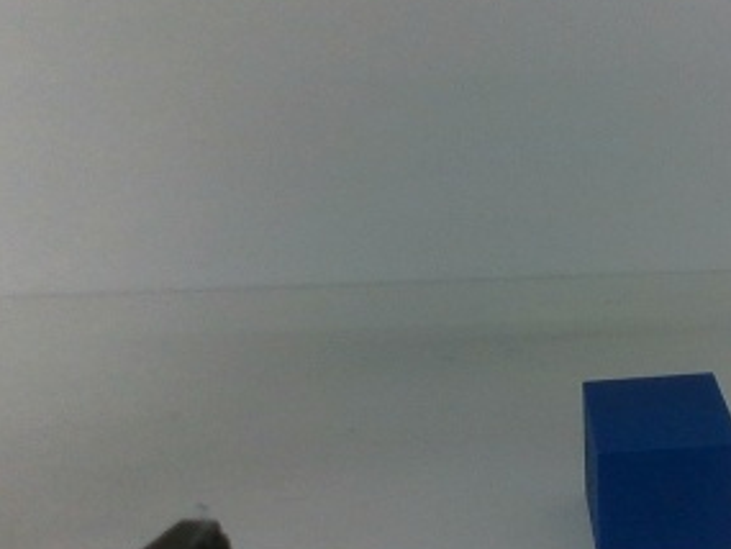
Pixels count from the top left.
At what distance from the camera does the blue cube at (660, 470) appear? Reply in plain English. The blue cube at (660, 470) sits 38.3 cm from the camera.
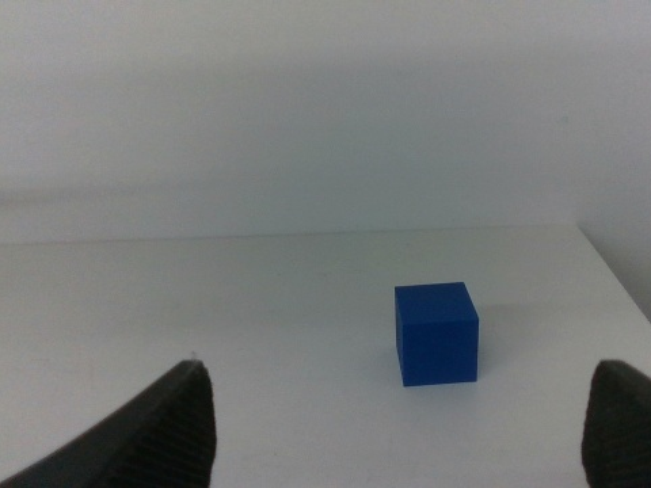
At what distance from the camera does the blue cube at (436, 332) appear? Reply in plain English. The blue cube at (436, 332) sits 39.0 cm from the camera.
